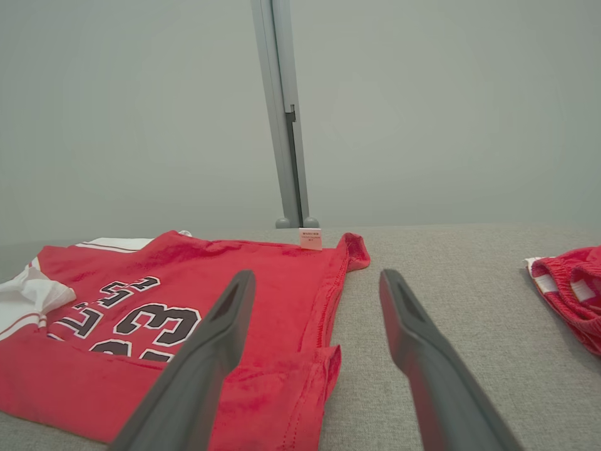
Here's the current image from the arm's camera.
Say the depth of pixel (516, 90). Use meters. 0.614 m
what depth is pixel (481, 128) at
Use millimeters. 655 mm
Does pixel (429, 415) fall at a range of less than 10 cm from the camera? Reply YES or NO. YES
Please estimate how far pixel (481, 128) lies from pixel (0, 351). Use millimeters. 812 mm
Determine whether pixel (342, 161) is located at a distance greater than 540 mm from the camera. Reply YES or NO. YES
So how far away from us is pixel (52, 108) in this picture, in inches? 30.7 in
